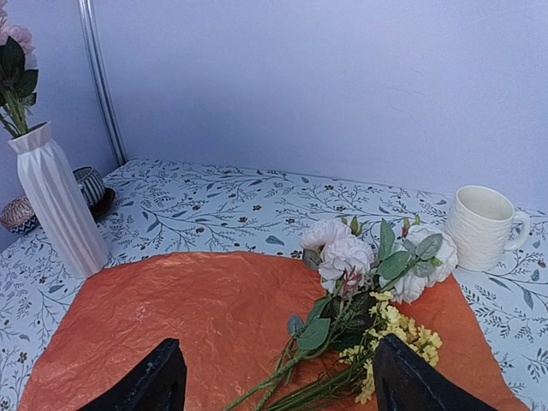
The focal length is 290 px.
<question>Should someone behind the camera, looking the same way, grab the vase with their right or left hand if they want to reach across their body?</question>
<answer>right</answer>
<question>If the gripper pulled the vase sideways toward itself, which way would the vase slide, left or right, from the camera's view?</question>
<answer>right</answer>
